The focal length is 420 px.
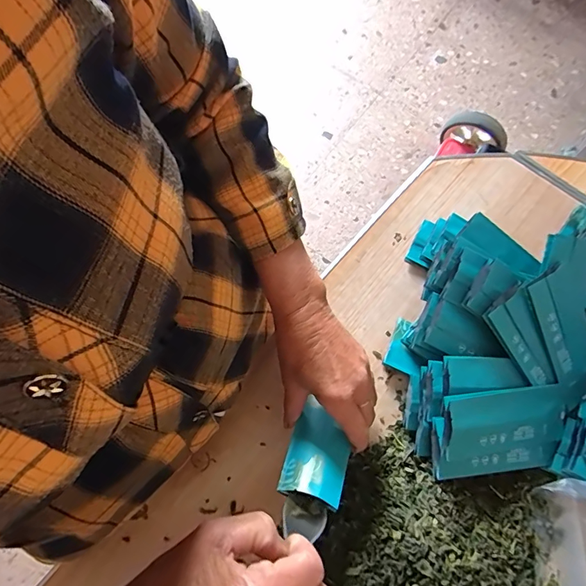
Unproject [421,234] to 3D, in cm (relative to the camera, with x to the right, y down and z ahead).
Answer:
(14.8, -6.7, 47.8)

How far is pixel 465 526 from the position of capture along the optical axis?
358 mm

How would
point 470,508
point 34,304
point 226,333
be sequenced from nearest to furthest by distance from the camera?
point 34,304 → point 226,333 → point 470,508

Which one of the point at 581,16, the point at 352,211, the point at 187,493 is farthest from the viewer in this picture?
the point at 581,16

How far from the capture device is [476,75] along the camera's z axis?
4.646 ft

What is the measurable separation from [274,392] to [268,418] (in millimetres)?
28

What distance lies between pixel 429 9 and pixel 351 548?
181.0 centimetres

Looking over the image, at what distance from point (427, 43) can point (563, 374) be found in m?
1.461

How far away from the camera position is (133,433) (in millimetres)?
263

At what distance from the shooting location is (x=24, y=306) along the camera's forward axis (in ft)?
0.464

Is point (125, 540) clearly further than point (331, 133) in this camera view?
No

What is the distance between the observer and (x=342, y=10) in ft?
5.196

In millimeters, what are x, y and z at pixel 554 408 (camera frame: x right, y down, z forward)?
(246, 109, 392)

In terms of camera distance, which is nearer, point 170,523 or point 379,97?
point 170,523

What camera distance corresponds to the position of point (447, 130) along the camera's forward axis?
48.97 inches

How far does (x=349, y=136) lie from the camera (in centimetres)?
140.0

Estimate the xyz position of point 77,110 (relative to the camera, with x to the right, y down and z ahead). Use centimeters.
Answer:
(-8.0, -6.8, 15.5)

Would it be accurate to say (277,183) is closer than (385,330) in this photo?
Yes

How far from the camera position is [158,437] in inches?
10.95

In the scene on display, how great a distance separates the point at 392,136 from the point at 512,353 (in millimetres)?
1157

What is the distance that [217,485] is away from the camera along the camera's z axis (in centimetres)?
41.4

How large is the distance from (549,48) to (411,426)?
5.345 feet

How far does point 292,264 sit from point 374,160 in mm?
1126
